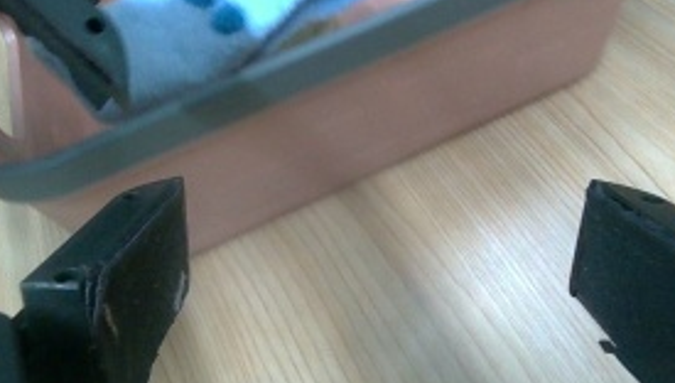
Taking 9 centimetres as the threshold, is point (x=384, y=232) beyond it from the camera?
yes
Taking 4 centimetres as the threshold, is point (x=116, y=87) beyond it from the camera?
yes
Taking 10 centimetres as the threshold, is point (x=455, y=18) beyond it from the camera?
yes
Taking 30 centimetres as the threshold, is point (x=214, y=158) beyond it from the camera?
no
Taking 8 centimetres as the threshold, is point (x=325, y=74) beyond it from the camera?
yes
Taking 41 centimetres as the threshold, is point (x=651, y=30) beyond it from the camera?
no
